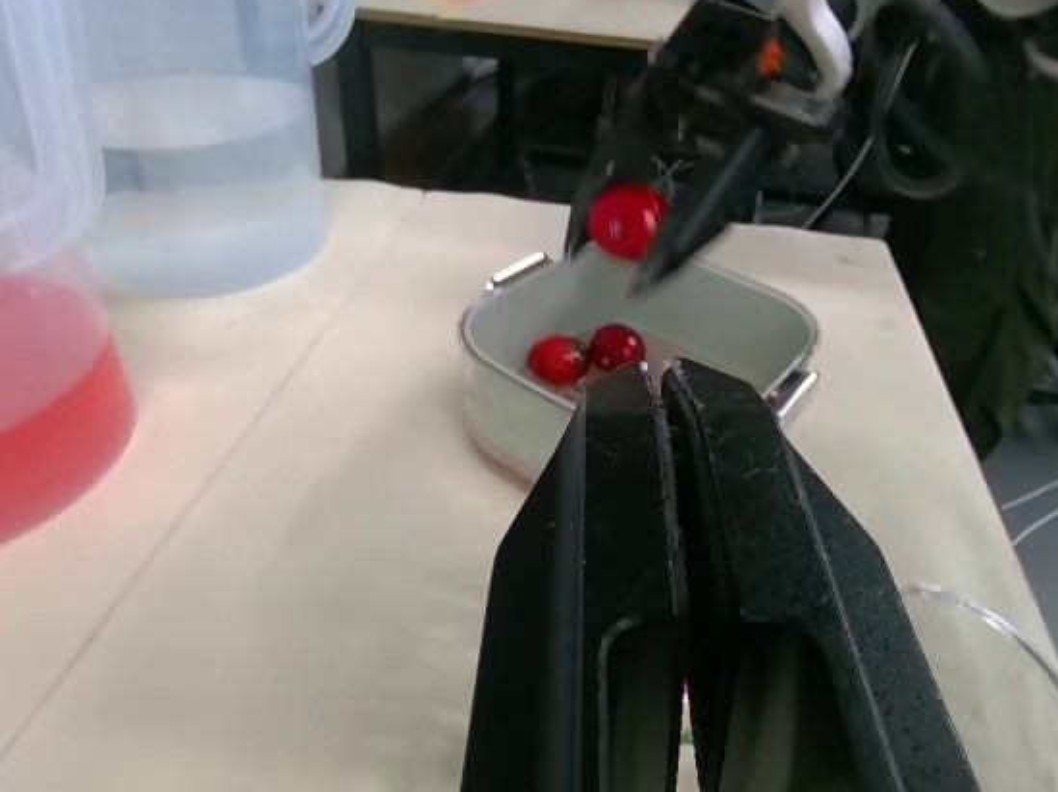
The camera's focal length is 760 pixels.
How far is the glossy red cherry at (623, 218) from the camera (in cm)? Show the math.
Real span ≈ 2.8 cm
Opposite edges: (608, 253), (639, 185)
Apparent span = √((639 - 608)² + (253 - 185)²) = 75 px
Depth = focal length · real span / apparent span = 760 · 2.8 / 75 = 28.4 cm
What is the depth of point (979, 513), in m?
0.38
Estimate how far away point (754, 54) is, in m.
0.26
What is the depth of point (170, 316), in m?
0.48
